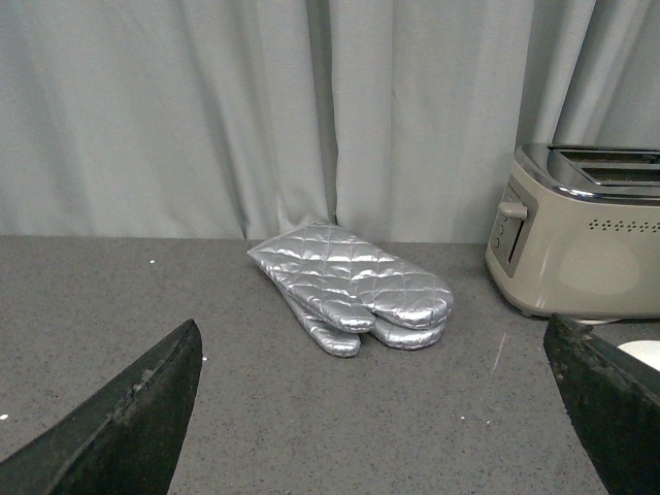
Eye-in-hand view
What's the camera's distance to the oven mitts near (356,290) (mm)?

528

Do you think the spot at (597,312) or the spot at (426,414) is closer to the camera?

spot at (426,414)

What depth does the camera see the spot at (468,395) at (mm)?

430

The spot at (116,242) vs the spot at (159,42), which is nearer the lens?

spot at (159,42)

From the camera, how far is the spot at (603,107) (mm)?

592

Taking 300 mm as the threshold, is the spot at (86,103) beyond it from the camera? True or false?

True

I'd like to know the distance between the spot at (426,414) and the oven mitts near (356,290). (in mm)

176

